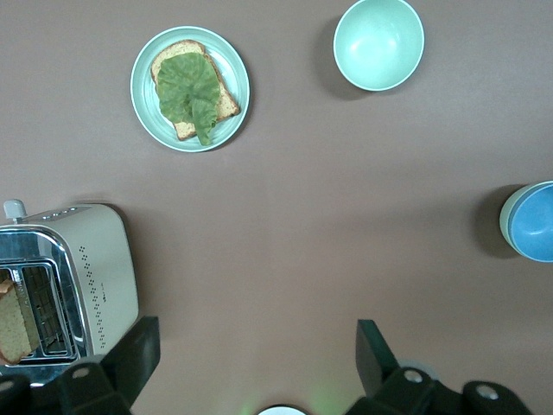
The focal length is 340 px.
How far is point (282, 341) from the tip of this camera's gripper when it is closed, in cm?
54.4

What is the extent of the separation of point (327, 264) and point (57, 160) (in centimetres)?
53.4

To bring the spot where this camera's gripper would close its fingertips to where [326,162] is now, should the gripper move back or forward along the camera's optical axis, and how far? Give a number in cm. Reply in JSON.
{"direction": "forward", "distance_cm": 42.8}

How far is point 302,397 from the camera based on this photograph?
2.284 ft

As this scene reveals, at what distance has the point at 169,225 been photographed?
2.060 ft

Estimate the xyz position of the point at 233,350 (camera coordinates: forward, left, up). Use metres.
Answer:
(0.679, 0.093, -0.284)

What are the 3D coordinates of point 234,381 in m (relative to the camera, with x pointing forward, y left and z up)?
(0.695, 0.093, -0.356)

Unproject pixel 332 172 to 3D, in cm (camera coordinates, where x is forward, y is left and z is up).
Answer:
(59.5, -9.4, 6.9)

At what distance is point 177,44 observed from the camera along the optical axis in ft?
1.77

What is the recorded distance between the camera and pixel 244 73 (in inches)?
21.37

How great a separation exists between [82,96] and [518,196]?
76.8 cm

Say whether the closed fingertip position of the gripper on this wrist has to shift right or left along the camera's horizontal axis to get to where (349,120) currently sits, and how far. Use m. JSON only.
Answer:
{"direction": "right", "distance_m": 0.131}

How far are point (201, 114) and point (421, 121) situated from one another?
371mm

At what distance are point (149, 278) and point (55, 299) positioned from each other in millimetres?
190

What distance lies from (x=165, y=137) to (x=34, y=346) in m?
0.38

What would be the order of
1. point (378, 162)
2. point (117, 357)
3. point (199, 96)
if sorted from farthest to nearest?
point (378, 162), point (199, 96), point (117, 357)

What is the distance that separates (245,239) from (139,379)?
497mm

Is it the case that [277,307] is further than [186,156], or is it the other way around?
[277,307]

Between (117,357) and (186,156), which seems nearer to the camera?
(117,357)

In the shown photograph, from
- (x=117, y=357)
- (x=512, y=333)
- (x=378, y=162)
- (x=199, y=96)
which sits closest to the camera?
(x=117, y=357)

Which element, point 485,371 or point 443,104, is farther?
point 485,371

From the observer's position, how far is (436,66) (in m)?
0.55

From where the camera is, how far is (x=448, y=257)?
62.1cm

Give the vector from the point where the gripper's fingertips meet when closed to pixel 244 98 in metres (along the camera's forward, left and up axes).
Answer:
(0.390, 0.047, 0.250)

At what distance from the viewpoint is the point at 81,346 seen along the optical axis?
489 millimetres

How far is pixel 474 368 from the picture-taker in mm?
667

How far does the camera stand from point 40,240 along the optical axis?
449 millimetres
